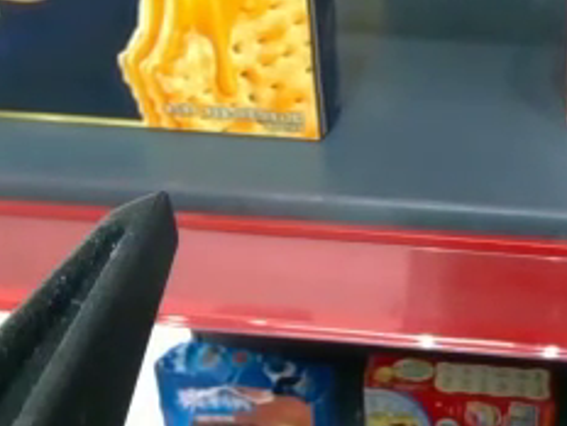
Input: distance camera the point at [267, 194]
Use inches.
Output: 8.8 inches
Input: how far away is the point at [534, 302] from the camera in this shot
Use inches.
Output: 8.3 inches
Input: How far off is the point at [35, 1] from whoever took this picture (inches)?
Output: 9.6 inches
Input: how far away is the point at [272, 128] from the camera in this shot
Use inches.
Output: 9.6 inches
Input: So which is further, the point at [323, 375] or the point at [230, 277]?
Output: The point at [323, 375]
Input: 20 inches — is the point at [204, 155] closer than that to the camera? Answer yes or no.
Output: Yes
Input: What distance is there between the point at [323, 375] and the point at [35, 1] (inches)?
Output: 13.8 inches
